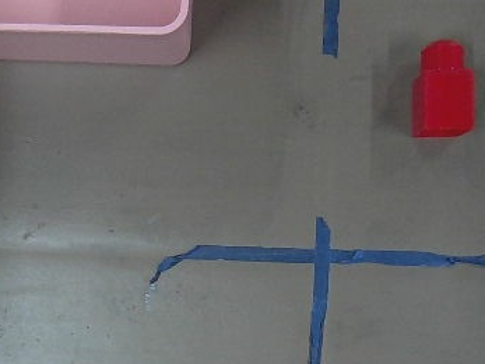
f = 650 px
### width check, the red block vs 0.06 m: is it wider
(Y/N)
N.

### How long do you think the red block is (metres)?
~0.061 m.

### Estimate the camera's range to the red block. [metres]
~0.402 m.

